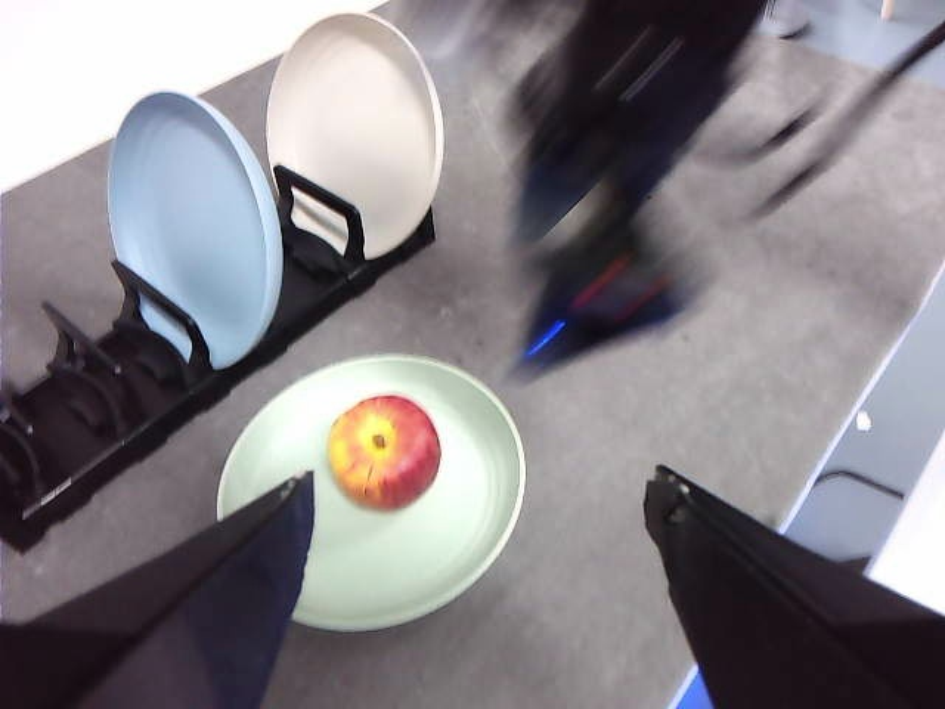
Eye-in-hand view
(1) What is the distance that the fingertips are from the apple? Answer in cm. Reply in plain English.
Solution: The apple sits 30.3 cm from the gripper's fingertips.
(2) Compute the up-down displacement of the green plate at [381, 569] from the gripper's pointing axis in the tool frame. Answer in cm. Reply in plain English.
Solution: In the gripper's frame, the green plate's up/down displacement from the approach line is 20.1 cm down.
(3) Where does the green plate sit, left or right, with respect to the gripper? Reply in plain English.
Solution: Relative to the end effector, the green plate falls on the left.
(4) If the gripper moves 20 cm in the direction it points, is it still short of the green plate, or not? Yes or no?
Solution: Yes.
